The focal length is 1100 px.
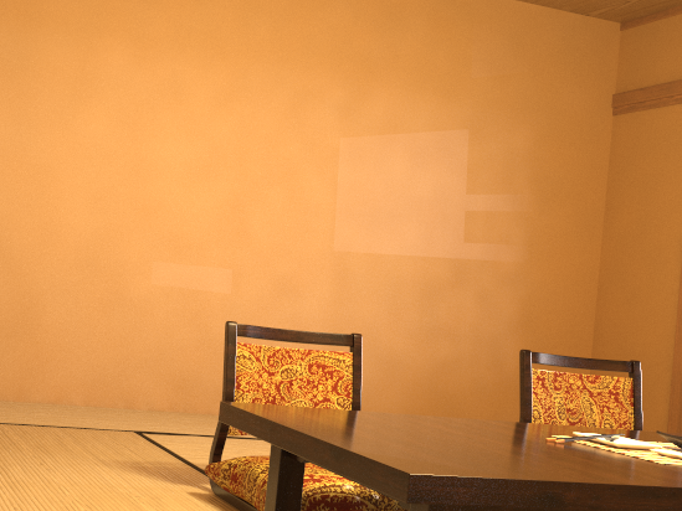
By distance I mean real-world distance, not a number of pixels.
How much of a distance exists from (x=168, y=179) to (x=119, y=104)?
1.48 feet

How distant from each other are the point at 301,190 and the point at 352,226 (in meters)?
0.36

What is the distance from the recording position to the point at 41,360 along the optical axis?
5330mm

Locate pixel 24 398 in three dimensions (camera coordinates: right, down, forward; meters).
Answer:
(-1.55, 0.71, 5.29)

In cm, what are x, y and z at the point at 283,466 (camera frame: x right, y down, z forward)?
(-14, 52, 269)

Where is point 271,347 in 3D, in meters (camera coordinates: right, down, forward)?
(-0.23, 0.30, 3.58)

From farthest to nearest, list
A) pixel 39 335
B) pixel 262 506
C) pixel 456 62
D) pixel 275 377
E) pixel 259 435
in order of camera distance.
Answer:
pixel 456 62
pixel 39 335
pixel 275 377
pixel 262 506
pixel 259 435

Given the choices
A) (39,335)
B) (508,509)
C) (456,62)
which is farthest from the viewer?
(456,62)

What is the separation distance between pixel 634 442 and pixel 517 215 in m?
3.74

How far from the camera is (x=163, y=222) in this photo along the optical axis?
5.60 metres

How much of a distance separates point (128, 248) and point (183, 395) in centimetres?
81

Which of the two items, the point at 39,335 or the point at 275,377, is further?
the point at 39,335

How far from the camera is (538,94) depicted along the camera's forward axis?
21.5ft

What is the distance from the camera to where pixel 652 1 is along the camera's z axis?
633 cm

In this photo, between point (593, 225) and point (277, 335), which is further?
point (593, 225)

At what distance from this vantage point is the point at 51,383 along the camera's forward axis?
17.6 feet

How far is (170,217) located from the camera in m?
5.61

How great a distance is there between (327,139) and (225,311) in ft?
3.59

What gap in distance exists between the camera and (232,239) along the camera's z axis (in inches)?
227

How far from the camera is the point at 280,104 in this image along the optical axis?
231 inches

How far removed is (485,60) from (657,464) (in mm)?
4218

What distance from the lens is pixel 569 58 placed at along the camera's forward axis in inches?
262

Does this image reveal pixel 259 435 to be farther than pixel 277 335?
No
